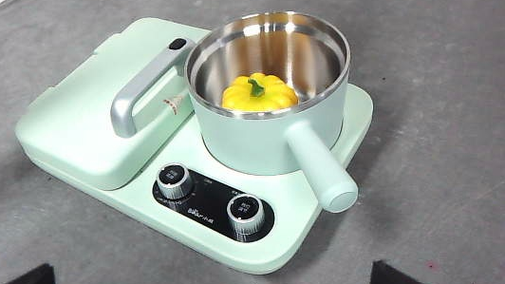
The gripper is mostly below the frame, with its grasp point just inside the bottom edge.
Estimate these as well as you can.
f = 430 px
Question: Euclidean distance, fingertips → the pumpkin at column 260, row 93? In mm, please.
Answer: 297mm

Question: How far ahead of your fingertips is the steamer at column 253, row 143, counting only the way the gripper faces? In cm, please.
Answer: 27.7cm

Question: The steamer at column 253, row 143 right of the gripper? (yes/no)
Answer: yes

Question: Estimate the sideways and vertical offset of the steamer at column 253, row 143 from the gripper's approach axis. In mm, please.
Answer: right by 39mm / down by 45mm

